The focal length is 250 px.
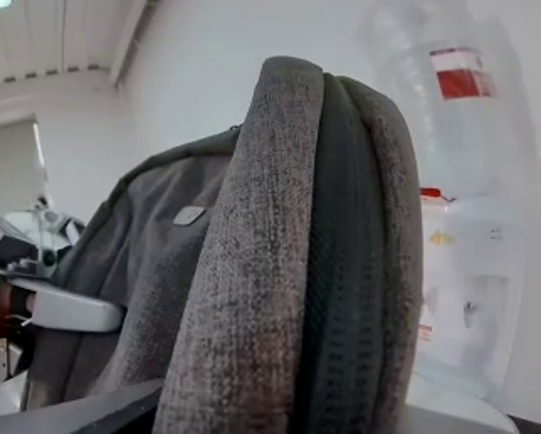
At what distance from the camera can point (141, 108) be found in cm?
236.7

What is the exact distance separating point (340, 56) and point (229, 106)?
693 mm

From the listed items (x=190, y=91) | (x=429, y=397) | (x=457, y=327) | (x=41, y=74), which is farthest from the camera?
(x=41, y=74)

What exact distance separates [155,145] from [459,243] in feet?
8.06

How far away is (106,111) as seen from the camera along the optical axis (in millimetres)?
2558

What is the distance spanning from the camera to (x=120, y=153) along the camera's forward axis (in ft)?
8.45

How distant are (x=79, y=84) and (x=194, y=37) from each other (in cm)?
198.6

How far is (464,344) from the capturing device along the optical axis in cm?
44.7

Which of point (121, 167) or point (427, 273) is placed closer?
point (427, 273)

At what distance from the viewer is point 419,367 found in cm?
53.0

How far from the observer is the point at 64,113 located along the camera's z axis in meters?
2.28

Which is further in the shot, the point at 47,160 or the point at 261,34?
the point at 47,160

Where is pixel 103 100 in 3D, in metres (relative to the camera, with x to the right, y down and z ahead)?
(-1.917, -1.454, 2.544)

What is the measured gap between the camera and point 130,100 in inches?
102.17

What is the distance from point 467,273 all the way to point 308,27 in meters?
0.97

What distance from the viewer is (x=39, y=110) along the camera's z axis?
6.915ft

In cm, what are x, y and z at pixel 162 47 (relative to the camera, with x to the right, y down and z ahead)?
(-82.3, -139.5, 178.7)

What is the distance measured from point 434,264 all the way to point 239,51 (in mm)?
1270

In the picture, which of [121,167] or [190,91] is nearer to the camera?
[190,91]

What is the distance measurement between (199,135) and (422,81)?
1.45 metres

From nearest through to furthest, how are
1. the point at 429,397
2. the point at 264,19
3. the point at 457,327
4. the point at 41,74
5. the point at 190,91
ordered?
the point at 429,397
the point at 457,327
the point at 264,19
the point at 190,91
the point at 41,74

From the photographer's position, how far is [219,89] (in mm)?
1389

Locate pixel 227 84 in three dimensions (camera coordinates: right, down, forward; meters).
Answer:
(-0.217, -0.726, 1.323)
